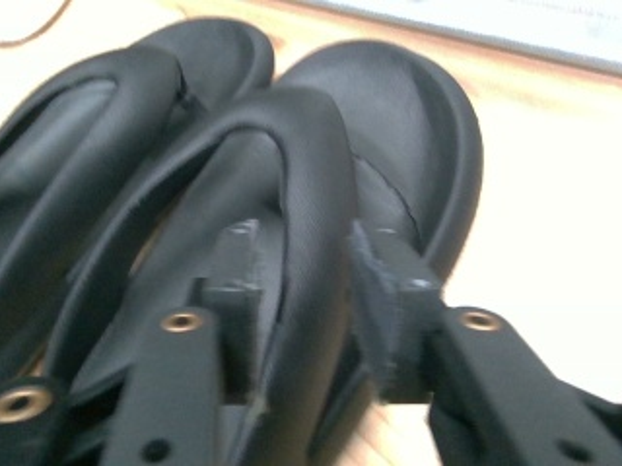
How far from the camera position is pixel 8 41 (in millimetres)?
309

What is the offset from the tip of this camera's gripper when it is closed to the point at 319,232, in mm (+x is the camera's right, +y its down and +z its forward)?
(4, -9, -17)

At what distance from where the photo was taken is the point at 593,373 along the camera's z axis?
0.145 metres

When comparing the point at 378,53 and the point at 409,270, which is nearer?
the point at 409,270

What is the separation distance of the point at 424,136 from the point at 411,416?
0.105 m

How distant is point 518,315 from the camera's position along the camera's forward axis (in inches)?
6.19

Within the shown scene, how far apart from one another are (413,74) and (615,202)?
9.2 cm

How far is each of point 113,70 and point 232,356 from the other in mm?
148

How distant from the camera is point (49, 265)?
6.39 inches

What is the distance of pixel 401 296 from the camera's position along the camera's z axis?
0.074 m

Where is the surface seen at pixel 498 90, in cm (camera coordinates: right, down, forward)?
(8.4, -6.5, 19.9)

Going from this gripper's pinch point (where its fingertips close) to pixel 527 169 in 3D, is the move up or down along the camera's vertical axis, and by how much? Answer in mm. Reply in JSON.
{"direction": "up", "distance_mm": 34}

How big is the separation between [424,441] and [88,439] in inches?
4.70

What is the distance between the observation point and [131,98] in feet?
0.541

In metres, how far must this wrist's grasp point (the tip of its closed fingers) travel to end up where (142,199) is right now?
0.087

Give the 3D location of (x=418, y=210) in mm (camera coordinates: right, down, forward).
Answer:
(38, -8, 156)

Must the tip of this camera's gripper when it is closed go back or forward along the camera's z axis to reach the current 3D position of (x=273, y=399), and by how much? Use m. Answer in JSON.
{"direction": "back", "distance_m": 0.027}

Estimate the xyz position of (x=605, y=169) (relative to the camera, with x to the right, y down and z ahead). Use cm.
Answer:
(11.3, -2.4, 17.4)

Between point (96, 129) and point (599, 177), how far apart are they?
197 mm

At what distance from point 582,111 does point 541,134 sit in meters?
0.019

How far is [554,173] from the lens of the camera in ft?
0.581

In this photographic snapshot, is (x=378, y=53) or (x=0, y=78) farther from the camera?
(x=0, y=78)

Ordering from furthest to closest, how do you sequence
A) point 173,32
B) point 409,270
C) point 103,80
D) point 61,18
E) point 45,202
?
point 61,18
point 173,32
point 103,80
point 45,202
point 409,270

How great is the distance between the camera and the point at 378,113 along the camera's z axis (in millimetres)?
183

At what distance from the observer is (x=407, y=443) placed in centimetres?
14.6

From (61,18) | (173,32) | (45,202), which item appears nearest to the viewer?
(45,202)

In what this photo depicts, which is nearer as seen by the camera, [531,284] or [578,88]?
[531,284]
